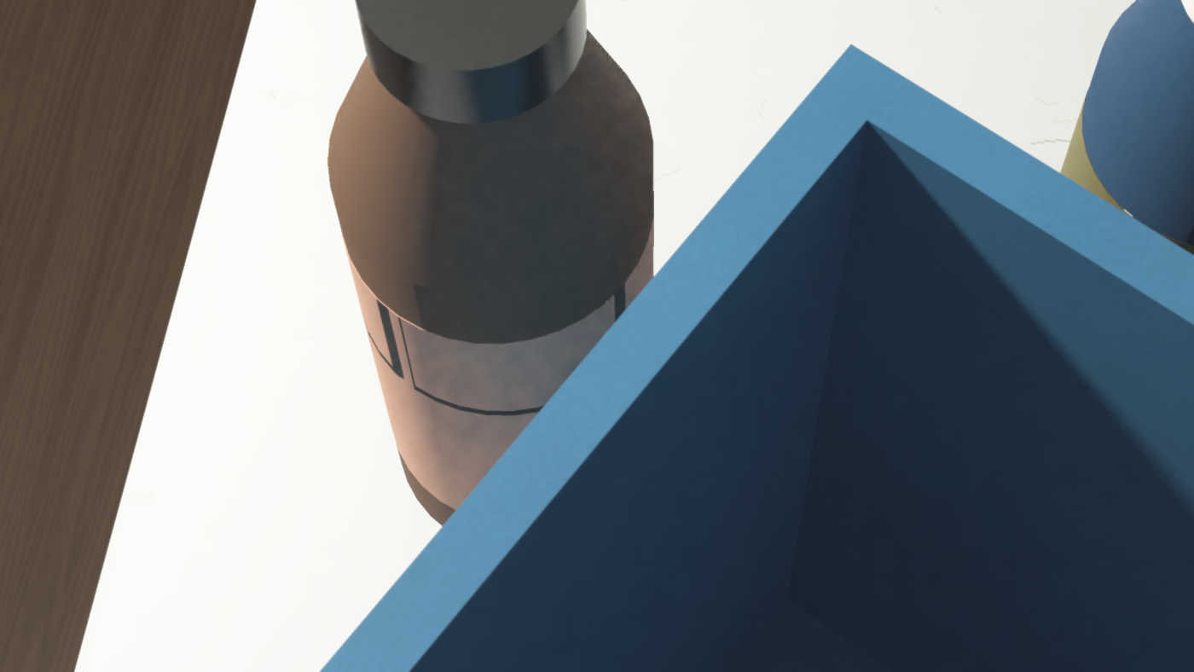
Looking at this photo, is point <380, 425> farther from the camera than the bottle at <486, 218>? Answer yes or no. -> yes
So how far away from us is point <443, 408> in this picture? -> 364 millimetres
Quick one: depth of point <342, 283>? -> 443 millimetres
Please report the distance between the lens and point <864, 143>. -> 265 millimetres
